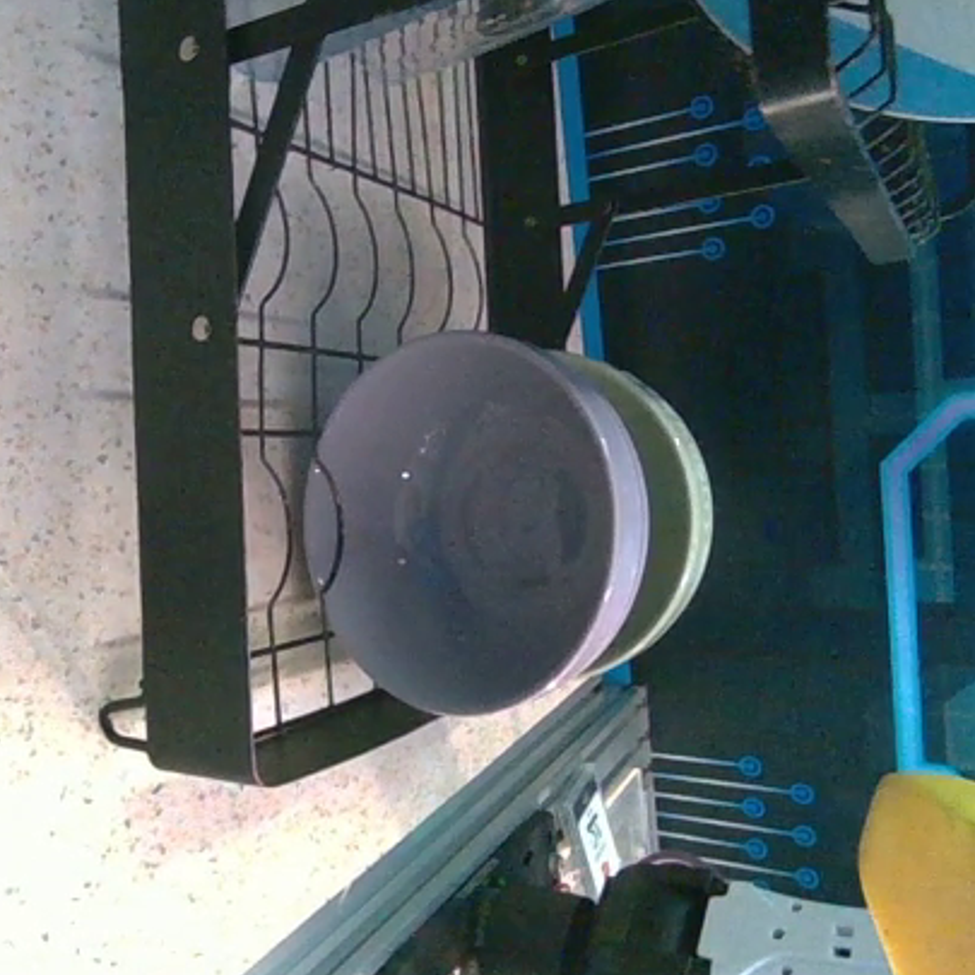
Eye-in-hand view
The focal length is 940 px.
To move the pale green bowl seen at 668,501 toward the middle of the image, do I slide it left or right?
Answer:
left
To centre the pale green bowl seen at 668,501 in the shot, which way should the camera pan, left or right?
Answer:
right
